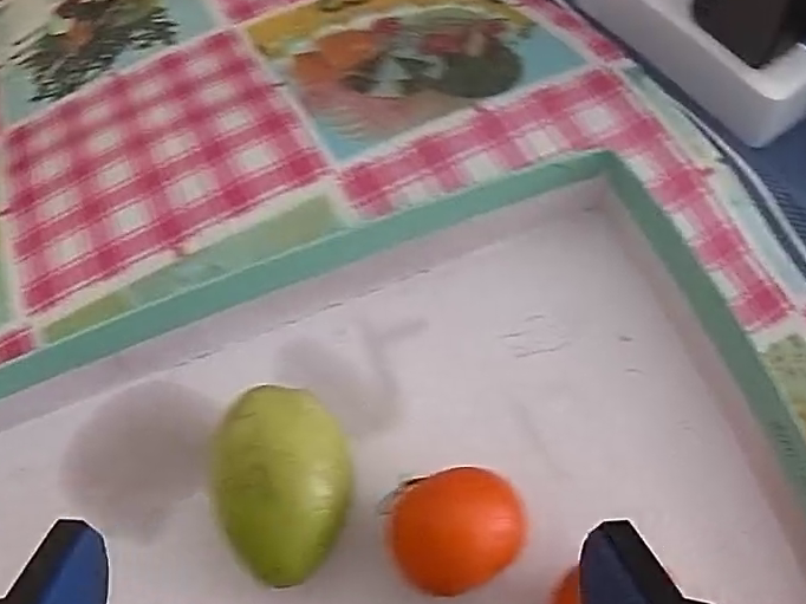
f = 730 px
Input: the green fruit at (279, 452), width
[A] 0.06 m
[B] 0.04 m
[C] 0.11 m
[D] 0.02 m
Output: B
Input: Actual length of the green fruit at (279, 452), please.
[A] 0.21 m
[B] 0.10 m
[C] 0.05 m
Output: C
Input: Do you think the white tray or the green fruit at (279, 452) is closer to the camera?
[A] the green fruit
[B] the white tray
Output: A
